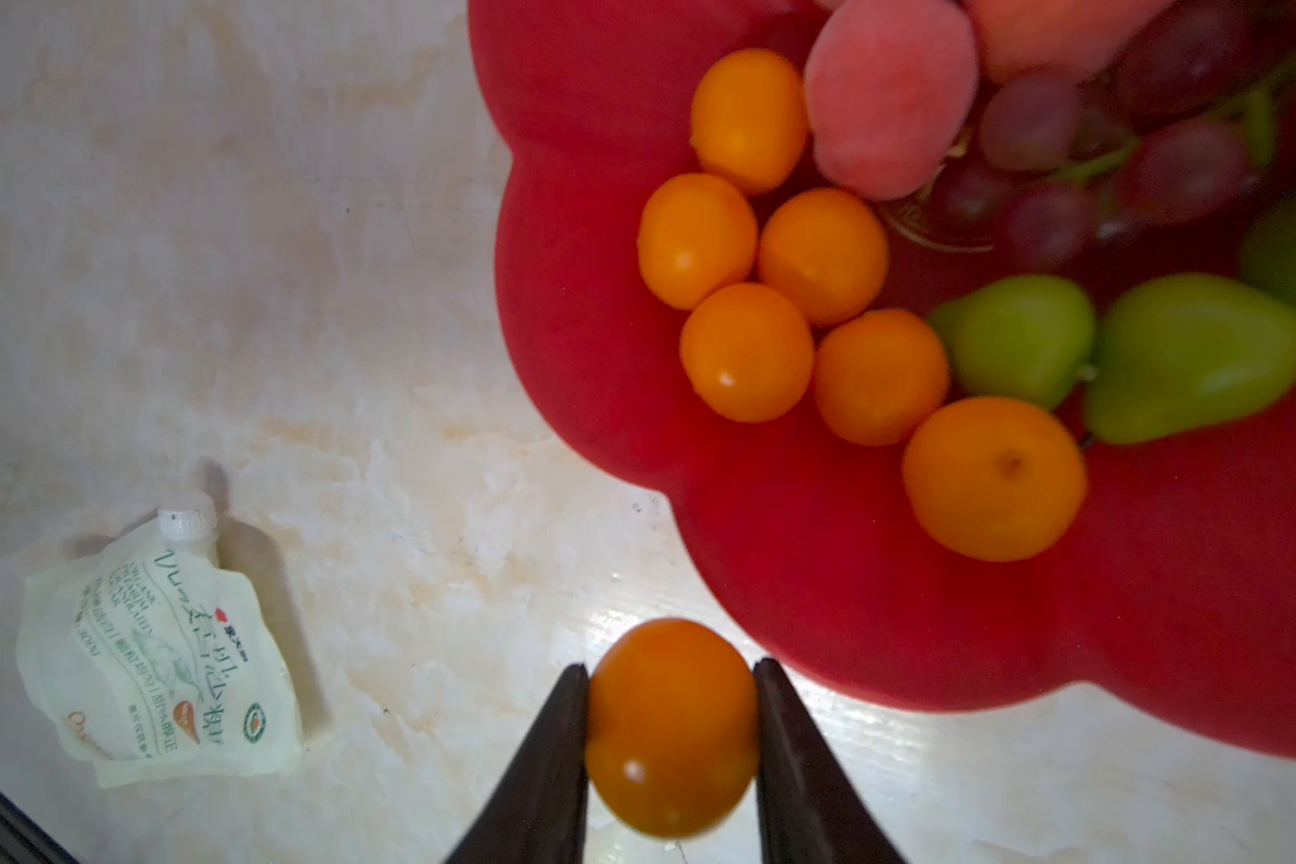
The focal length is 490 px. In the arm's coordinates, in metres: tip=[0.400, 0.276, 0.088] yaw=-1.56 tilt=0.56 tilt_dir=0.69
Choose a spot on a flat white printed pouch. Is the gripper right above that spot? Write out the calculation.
Flat white printed pouch: pixel (160, 650)
Spot straight below the gripper: (668, 688)
Gap right in the image ≈ -0.337 m
Gap up in the image ≈ -0.084 m, after correcting for the viewing angle (in raw pixels, the point is above the landing spot)
Image right, in the arm's axes = (cos(yaw), sin(yaw)) = (cos(-1.56), sin(-1.56)) = (0.011, -1.000)
Image up, in the arm's axes = (-sin(yaw), cos(yaw)) = (1.000, 0.011)
Move = gap right × image right + gap up × image up = -0.337 × (0.011, -1.000) + (-0.084) × (1.000, 0.011) = (-0.088, 0.336) m
New position = tip + move = (0.400, 0.276) + (-0.088, 0.336) = (0.312, 0.612) m
Length of the move = √((-0.088)² + 0.336²) = 0.347 m
Lined up (within 0.02 m)? 0.347 ≥ 0.02, so no
